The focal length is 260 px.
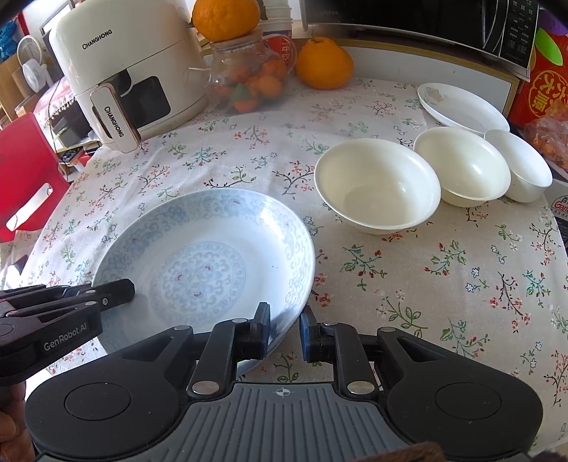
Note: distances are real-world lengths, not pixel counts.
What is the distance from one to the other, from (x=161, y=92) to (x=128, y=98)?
5.3cm

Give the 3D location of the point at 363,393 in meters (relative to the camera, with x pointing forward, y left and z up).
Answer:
(0.054, -0.019, -0.035)

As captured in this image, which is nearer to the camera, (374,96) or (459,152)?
(459,152)

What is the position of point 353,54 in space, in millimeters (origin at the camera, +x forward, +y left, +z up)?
(400, -134, 370)

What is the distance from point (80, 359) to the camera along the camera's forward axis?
7.51 inches

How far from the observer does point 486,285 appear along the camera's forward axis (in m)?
0.187

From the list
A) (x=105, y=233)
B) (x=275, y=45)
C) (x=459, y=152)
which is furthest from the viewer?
(x=275, y=45)

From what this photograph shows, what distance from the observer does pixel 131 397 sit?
47 millimetres

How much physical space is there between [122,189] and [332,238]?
0.962ft

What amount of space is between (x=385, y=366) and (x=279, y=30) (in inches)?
19.45

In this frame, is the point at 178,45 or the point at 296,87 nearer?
the point at 178,45

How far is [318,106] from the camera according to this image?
36.2 cm

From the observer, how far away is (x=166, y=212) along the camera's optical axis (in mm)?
198

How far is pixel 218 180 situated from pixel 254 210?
0.121 m

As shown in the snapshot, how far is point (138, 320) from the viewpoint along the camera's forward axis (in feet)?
0.522

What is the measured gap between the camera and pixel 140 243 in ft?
0.621

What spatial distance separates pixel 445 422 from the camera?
39 millimetres
